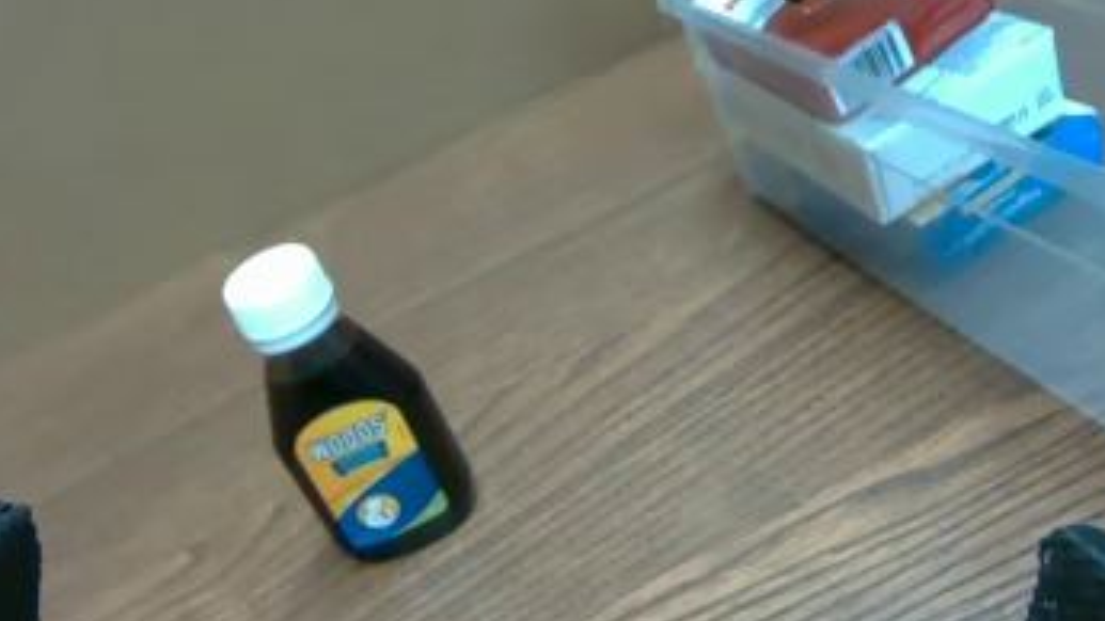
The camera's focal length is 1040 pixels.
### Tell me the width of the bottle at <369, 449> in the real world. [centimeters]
5 centimeters.

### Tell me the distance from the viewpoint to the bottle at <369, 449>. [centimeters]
33 centimeters.

